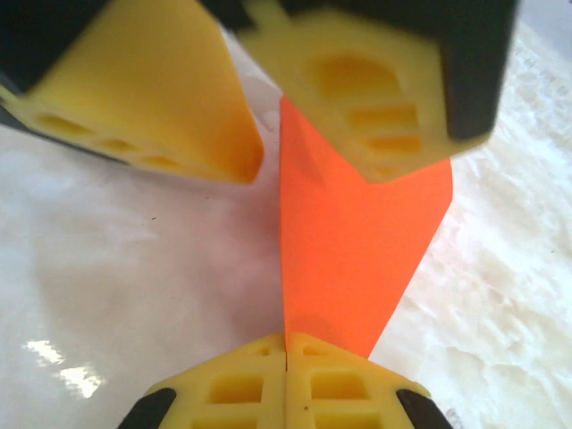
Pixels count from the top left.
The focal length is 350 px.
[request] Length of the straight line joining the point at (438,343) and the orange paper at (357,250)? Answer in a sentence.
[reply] A string stretched from the point at (438,343) to the orange paper at (357,250) would measure 5.2 cm.
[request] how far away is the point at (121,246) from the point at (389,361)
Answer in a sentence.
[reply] The real-world distance between the point at (389,361) and the point at (121,246) is approximately 10.2 cm.
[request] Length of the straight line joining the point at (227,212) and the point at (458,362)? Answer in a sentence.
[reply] Measured in 3D, the distance from the point at (227,212) to the point at (458,362) is 11.3 cm.
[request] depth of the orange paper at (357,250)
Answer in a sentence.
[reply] Looking through the camera, the orange paper at (357,250) is about 13.9 cm away.
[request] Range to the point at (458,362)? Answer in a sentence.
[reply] In camera coordinates, the point at (458,362) has a depth of 14.4 cm.
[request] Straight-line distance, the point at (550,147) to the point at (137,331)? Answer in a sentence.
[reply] The real-world distance between the point at (550,147) and the point at (137,331) is approximately 34.5 cm.
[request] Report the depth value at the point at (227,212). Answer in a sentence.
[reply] The z-distance from the camera to the point at (227,212) is 13.1 cm.
